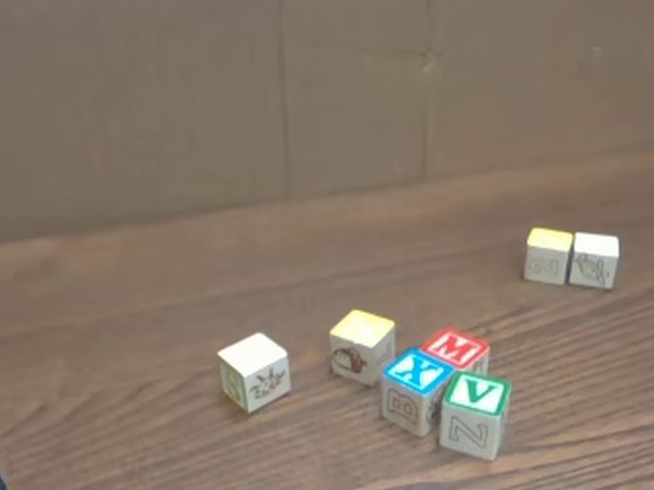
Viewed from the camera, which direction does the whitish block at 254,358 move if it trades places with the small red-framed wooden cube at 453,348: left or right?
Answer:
right
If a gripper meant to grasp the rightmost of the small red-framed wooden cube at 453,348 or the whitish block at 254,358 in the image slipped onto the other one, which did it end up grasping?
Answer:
the whitish block
